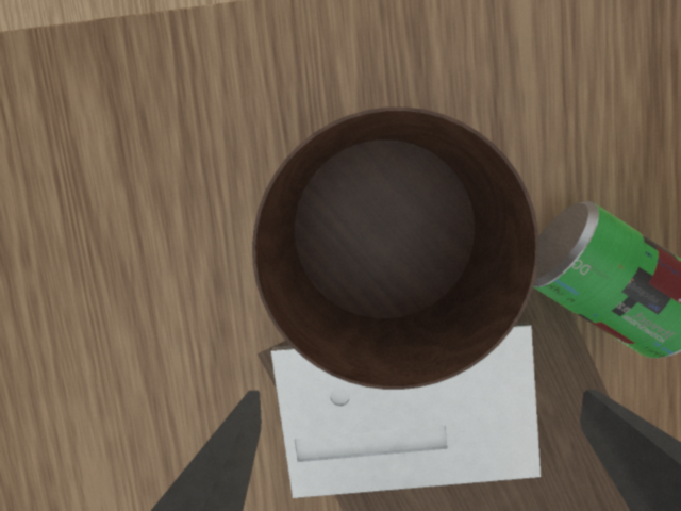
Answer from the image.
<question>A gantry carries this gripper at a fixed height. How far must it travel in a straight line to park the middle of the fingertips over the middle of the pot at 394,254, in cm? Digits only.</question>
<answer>1.5</answer>
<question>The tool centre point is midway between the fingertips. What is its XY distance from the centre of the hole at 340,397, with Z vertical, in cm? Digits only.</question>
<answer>13.0</answer>
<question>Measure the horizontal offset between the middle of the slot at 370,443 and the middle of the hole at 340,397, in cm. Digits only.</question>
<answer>5.0</answer>
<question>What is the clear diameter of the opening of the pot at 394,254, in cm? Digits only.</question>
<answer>16.2</answer>
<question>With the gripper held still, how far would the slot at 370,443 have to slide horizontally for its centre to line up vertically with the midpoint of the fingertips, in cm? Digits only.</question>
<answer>16.9</answer>
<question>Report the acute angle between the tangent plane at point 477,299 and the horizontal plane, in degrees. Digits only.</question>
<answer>86</answer>
